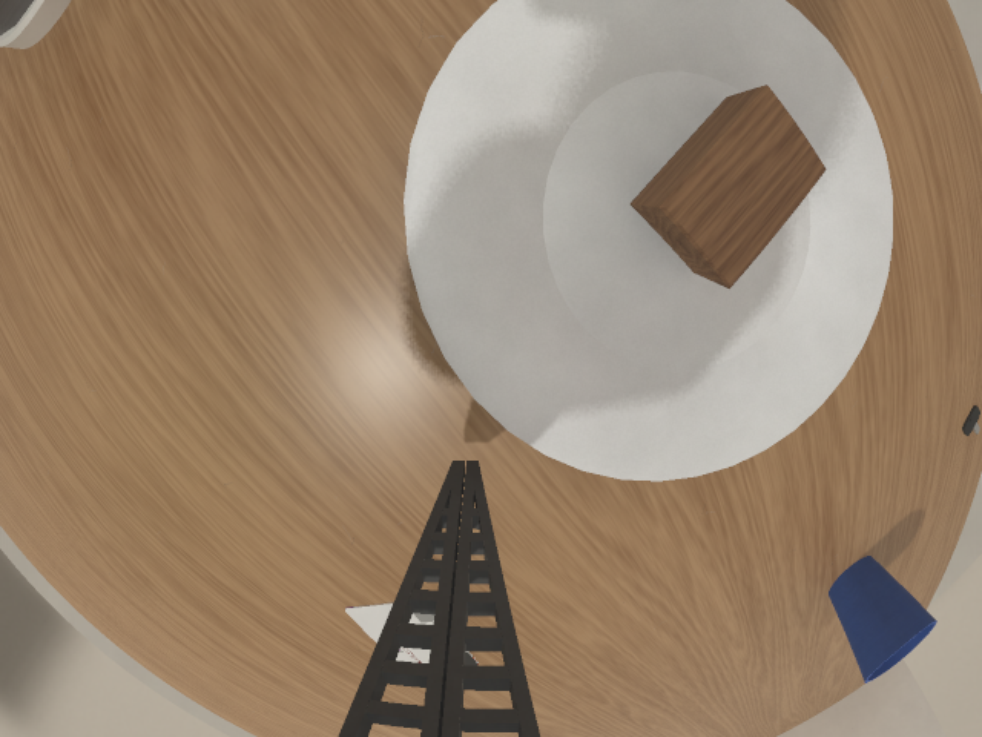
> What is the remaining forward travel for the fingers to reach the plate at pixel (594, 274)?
0.4 inches from the fingertips.
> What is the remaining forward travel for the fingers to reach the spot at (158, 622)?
0.2 inches from the fingertips.
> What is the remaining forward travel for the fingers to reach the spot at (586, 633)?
0.5 inches from the fingertips.
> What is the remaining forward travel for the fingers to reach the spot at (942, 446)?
0.8 inches from the fingertips.
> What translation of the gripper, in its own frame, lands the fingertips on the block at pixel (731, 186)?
Approximately 2.9 inches to the right, 3.9 inches up and 0.6 inches back.
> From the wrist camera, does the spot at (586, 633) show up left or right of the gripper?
My answer: right.
